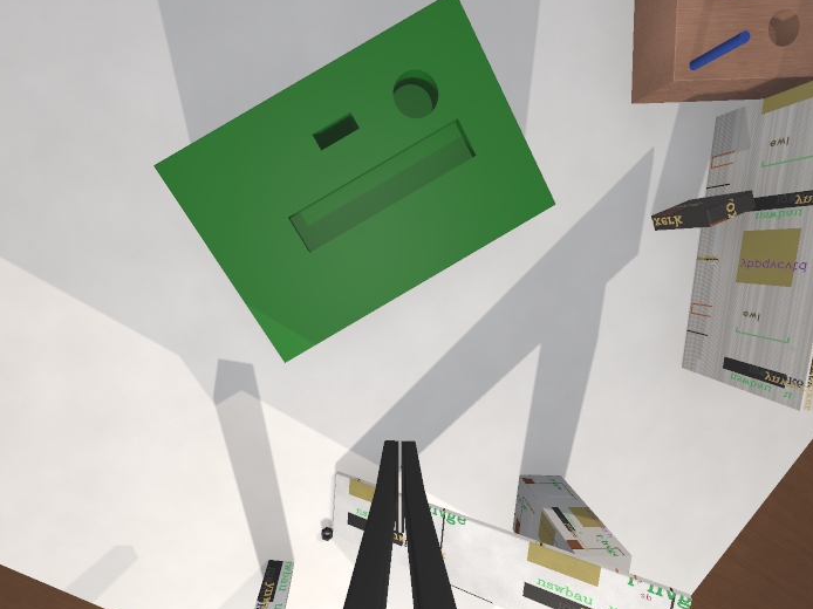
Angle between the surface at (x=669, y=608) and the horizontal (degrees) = 29
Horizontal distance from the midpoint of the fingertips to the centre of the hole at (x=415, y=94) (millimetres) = 177
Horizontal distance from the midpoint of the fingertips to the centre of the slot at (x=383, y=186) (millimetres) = 119
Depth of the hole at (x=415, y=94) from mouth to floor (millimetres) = 21
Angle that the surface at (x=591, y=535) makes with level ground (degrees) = 90
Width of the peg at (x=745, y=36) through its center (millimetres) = 7
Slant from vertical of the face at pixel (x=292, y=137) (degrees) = 90
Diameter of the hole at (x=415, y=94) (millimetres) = 29
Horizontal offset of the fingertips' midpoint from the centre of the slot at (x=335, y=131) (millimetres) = 155
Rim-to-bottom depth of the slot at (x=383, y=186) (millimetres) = 7
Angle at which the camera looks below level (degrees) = 79
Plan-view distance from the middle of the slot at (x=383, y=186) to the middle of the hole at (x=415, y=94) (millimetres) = 60
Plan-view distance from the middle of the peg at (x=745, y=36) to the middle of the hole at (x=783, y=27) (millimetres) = 73
